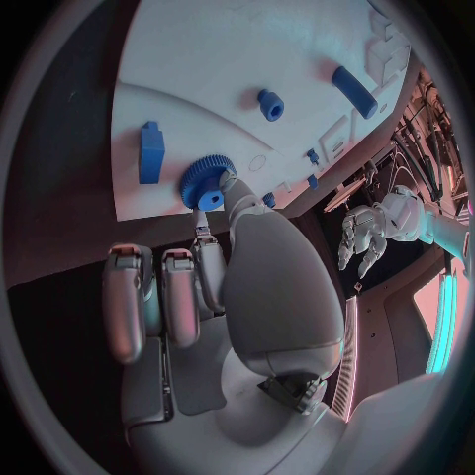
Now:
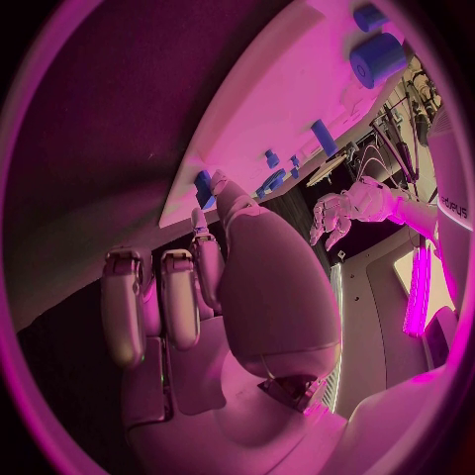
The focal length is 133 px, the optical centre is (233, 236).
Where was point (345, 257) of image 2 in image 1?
[362, 290]
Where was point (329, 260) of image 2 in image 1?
[343, 291]
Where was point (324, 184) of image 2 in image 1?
[342, 211]
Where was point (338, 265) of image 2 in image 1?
[355, 298]
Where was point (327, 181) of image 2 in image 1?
[345, 208]
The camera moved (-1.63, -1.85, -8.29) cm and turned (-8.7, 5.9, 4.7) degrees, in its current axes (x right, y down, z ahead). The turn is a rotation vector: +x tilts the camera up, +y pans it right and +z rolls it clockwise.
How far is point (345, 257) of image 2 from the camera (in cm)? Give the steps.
In image 1: (362, 290)
Lens distortion: too large to triangulate
Depth by eye ≈ 229.5 cm
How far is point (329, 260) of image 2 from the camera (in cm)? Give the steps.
In image 1: (343, 291)
Lens distortion: too large to triangulate
Depth by eye ≈ 249.6 cm
